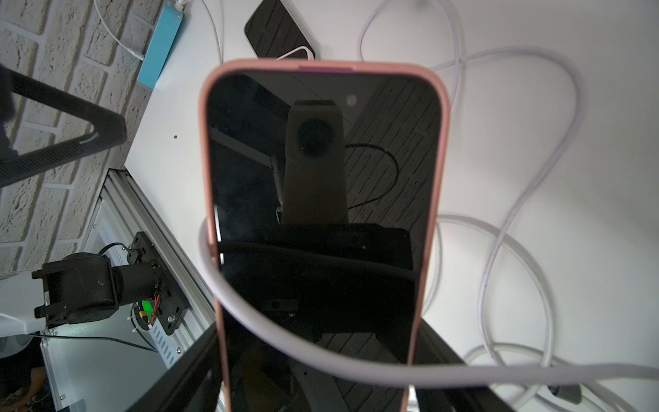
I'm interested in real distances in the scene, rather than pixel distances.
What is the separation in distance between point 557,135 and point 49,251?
3.172 ft

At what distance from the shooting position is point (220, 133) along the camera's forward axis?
2.82 inches

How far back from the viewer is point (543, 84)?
20.2 centimetres

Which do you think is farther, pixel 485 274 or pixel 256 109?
pixel 485 274

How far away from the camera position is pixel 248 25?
1.215ft

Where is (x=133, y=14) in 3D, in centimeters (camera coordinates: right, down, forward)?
(-36.8, -34.7, 45.6)

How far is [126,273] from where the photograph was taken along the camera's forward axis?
393mm

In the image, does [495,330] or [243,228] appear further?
[495,330]

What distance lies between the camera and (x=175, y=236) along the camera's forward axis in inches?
16.99

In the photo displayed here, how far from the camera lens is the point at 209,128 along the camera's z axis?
71 millimetres

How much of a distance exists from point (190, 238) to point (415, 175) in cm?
42.9

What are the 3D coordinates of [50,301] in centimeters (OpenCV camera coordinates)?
(-35.5, 12.2, 30.4)

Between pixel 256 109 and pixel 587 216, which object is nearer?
pixel 256 109

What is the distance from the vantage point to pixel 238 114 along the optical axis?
0.07 m

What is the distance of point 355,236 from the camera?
0.257 feet

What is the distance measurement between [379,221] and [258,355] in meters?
0.06

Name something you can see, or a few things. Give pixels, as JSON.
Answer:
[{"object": "white cable", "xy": [302, 344]}, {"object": "pink phone", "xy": [321, 170]}]

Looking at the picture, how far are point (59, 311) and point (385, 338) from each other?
1.432 feet
